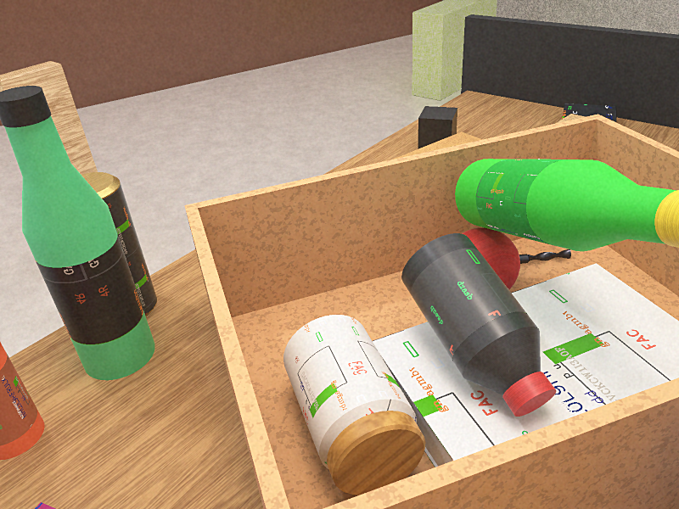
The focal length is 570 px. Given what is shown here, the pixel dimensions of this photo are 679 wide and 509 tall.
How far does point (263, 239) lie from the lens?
1.611 feet

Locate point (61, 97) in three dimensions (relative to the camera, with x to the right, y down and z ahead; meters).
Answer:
(-0.888, -0.500, 1.827)

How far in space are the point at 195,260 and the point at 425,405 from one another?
0.32 meters

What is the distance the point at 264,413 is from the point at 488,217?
0.23m

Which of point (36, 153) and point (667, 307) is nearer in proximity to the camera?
point (36, 153)

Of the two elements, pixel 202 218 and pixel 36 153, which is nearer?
pixel 36 153

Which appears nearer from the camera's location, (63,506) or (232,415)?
(63,506)

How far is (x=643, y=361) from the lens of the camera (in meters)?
0.40

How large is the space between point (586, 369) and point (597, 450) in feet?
0.45

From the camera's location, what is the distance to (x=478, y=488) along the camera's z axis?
0.25 metres

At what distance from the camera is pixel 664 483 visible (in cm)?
31.8

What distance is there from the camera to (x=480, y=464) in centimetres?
24.8

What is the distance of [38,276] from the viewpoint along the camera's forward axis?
2.09m

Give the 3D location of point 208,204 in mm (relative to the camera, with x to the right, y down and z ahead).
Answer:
(-105, -41, 459)

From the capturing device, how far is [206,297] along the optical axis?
555 mm

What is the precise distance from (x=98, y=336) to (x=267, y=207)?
6.58 inches

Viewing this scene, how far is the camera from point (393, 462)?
352 mm
